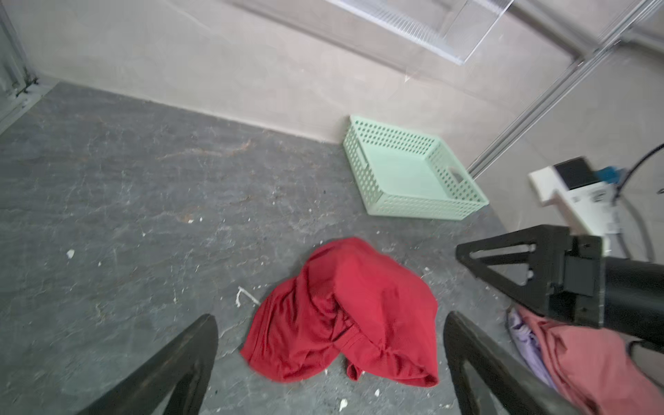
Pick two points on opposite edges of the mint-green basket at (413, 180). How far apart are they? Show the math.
Real size ≈ 35.8 cm
Opposite edges: (349, 161), (485, 196)
Size in the image = sqrt((485 - 349)^2 + (196 - 161)^2) = 140 px
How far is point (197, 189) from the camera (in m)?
0.399
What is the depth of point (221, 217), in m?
0.385
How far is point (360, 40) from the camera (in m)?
0.494
